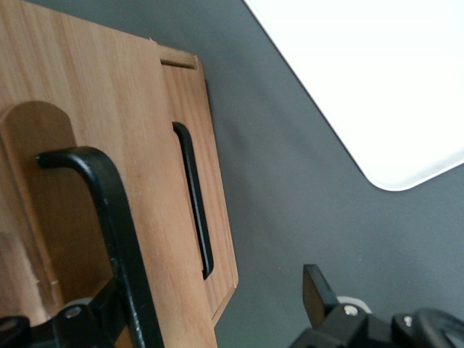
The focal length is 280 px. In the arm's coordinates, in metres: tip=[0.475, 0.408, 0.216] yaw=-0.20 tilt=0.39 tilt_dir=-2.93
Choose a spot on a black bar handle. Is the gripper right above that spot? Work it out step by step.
Black bar handle: at (94, 166)
Where the gripper would land: (291, 167)
Error right in the picture ≈ -0.036 m
Error up in the picture ≈ 0.066 m
Picture right, in the arm's axes = (cos(yaw), sin(yaw)) = (cos(-0.20), sin(-0.20)) = (0.980, -0.199)
Picture up, in the arm's axes = (-sin(yaw), cos(yaw)) = (0.199, 0.980)
Move = error right · picture right + error up · picture up = -0.036 · (0.980, -0.199) + 0.066 · (0.199, 0.980) = (-0.022, 0.072) m
Target = tip + move = (0.475, 0.408) + (-0.022, 0.072) = (0.453, 0.480) m
Length of the move = √((-0.022)² + 0.072²) = 0.075 m
Lined up (within 0.02 m)? 0.075 ≥ 0.02, so no
